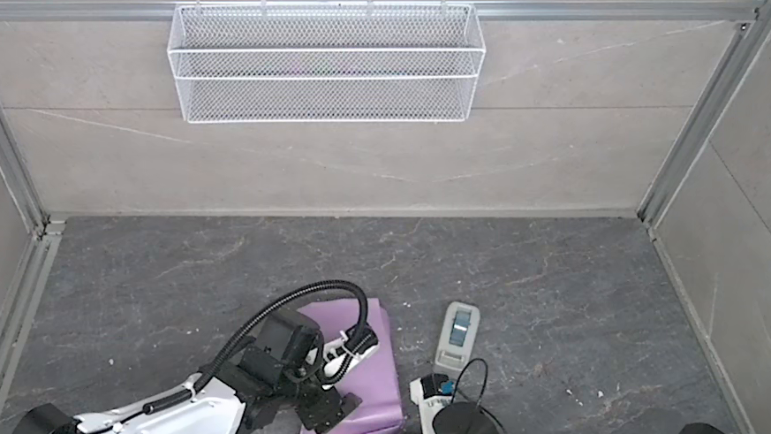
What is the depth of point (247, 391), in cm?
65.8
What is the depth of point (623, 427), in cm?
95.8
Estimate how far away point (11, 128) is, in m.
1.12
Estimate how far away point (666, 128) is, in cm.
111.8
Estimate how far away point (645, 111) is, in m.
1.09
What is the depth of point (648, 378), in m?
1.02
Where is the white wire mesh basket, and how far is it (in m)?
(424, 67), 0.903 m
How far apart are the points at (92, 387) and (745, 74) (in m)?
1.13
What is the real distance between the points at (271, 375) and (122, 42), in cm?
59.8
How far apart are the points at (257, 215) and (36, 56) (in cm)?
45.8
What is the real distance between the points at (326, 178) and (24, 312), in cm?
58.5
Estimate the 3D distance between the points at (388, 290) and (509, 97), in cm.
37.7
